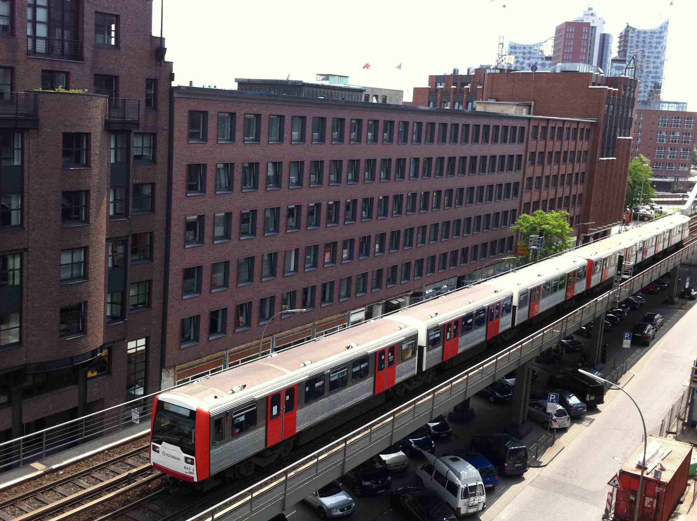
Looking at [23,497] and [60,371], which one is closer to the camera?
[23,497]

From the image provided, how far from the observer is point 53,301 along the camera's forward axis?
36575 millimetres

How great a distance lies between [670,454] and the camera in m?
39.9

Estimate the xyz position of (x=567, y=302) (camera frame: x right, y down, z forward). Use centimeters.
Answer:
(1706, 327, 6051)

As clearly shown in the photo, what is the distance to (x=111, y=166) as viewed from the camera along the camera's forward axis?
131 ft

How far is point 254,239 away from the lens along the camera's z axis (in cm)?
5032

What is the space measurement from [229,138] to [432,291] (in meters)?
29.1

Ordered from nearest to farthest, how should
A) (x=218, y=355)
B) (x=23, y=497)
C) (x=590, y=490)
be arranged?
(x=23, y=497)
(x=590, y=490)
(x=218, y=355)

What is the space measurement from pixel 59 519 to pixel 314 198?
3360 centimetres

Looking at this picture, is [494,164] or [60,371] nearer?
[60,371]

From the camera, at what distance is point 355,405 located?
35.0 metres

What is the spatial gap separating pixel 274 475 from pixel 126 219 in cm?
2049

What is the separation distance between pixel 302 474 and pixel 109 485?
6.64 meters

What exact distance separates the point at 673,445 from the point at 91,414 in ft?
96.8

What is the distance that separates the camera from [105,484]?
26741mm

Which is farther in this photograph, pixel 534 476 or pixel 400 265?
pixel 400 265

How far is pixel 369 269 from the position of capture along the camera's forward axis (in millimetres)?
61769

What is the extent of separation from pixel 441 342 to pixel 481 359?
23.7ft

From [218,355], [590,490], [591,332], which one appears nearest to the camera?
[590,490]

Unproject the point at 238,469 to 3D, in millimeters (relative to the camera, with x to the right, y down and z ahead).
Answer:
(-4097, 7810, 29186)

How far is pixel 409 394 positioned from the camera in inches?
1569

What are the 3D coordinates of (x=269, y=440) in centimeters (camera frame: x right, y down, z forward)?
(-294, 667, 2902)

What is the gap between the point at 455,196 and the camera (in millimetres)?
71562
